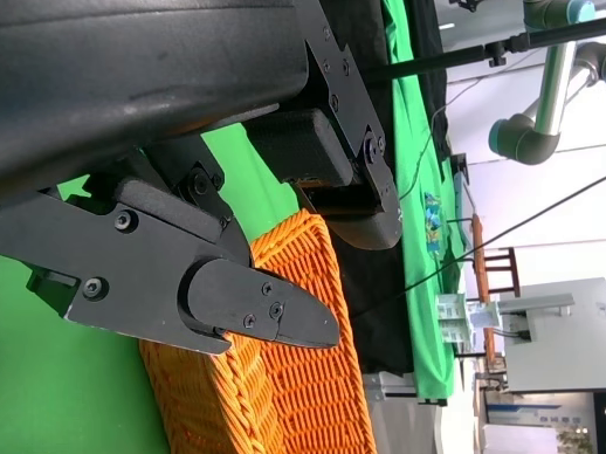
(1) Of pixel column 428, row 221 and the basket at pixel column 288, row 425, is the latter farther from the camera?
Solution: no
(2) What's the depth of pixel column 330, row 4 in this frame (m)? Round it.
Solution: I'd say 0.74 m.
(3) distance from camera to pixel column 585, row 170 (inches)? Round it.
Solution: 71 in or so.
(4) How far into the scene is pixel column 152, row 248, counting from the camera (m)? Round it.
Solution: Somewhere near 0.08 m.
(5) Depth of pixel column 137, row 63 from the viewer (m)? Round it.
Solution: 0.06 m or so.
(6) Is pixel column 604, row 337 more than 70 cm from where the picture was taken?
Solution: yes
